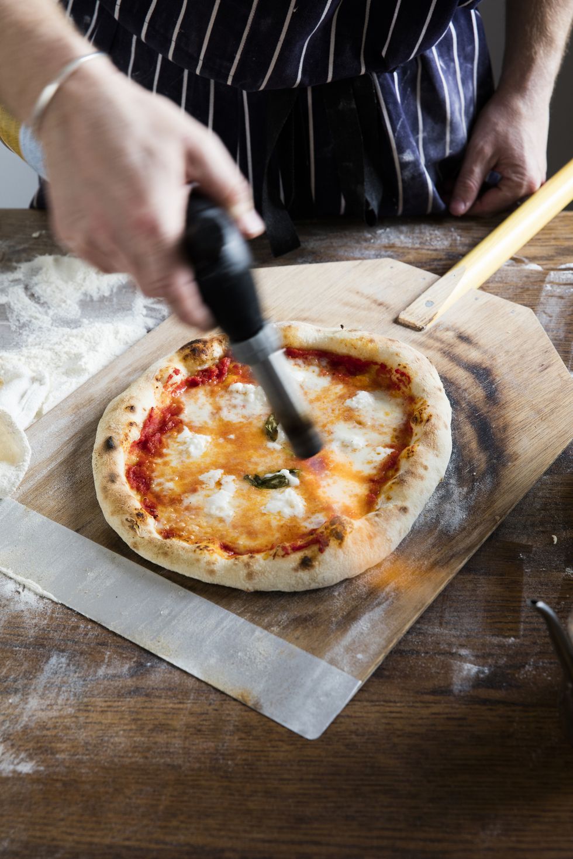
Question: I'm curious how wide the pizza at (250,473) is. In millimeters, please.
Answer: ~280 millimeters

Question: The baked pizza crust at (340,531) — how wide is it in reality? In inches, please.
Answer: ~10.6 inches

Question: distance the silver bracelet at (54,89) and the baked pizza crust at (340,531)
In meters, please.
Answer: ~0.358 meters

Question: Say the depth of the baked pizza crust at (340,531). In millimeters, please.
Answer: ~845 millimeters

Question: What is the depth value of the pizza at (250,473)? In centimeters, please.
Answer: ~91.9 centimeters

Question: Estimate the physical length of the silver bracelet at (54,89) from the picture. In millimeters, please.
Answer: ~63 millimeters

